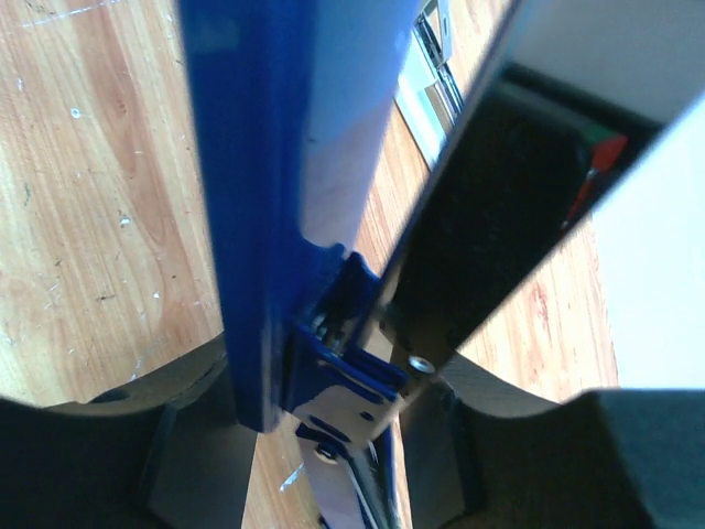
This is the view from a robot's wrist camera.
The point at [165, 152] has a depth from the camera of 7 inches.
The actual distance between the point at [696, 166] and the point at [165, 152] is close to 18 inches.
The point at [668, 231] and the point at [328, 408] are 18 inches apart.
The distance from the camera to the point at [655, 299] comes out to 17 inches.
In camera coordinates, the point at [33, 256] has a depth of 5 inches.
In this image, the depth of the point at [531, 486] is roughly 2 inches.
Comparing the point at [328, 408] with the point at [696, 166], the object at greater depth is the point at [696, 166].
